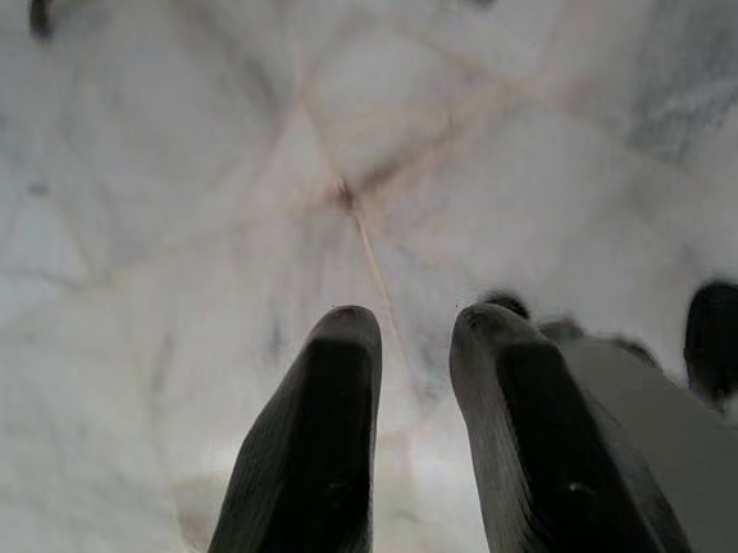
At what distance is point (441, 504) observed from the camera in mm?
675

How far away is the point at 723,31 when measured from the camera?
0.606 metres

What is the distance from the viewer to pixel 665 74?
61.7 cm

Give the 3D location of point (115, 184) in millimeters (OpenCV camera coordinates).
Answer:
(-388, -141, 807)

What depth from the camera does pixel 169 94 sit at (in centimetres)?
79.0

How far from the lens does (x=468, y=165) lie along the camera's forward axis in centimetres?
66.1

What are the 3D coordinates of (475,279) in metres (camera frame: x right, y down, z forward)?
(0.136, 0.004, 0.660)

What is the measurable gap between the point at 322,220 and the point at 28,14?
0.625m

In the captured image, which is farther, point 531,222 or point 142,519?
point 142,519

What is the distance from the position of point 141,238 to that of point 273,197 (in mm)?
225

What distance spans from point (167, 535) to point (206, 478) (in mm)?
121

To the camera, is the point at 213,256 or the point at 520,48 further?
the point at 213,256

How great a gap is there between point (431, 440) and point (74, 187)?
0.668 m

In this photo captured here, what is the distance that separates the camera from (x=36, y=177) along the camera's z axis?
2.769 ft

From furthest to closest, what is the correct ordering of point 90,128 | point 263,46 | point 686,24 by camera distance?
point 90,128
point 263,46
point 686,24

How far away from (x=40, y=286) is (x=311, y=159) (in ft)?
1.618

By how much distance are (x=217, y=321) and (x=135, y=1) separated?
0.530 metres

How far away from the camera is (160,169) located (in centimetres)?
78.0

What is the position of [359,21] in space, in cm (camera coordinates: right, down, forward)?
(-1.2, -33.7, 69.0)

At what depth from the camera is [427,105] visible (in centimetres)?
67.2

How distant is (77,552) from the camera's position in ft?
2.679

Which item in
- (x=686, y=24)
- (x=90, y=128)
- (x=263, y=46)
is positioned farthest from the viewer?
(x=90, y=128)
